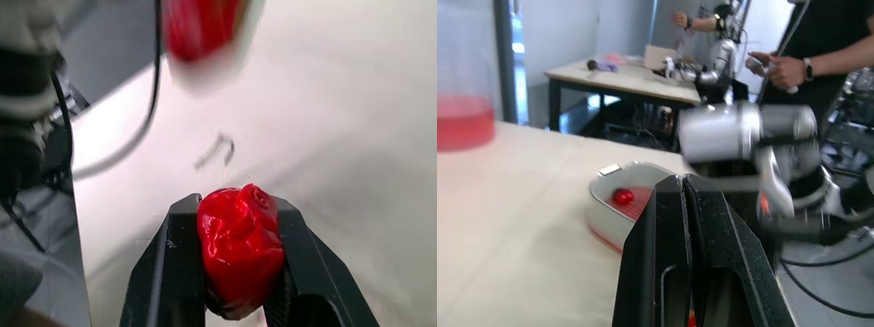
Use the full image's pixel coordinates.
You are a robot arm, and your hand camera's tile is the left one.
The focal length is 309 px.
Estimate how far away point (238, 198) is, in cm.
7.3
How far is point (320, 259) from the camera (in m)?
0.062
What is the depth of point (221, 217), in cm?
6.9
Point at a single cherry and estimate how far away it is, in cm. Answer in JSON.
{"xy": [240, 244], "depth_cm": 6.3}
